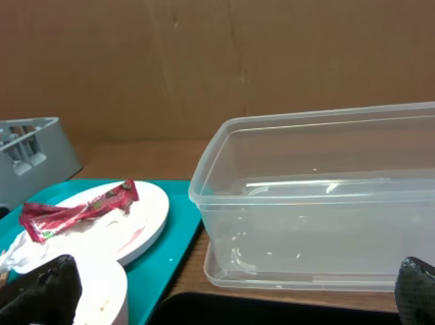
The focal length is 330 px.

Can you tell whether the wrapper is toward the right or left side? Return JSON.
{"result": "left"}
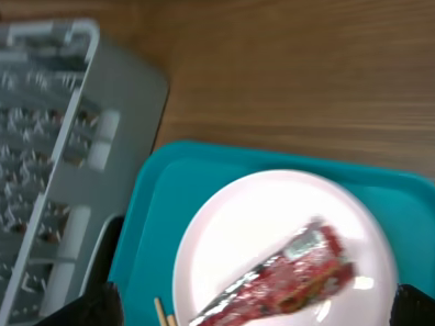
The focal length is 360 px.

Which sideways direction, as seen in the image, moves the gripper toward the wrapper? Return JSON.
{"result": "right"}
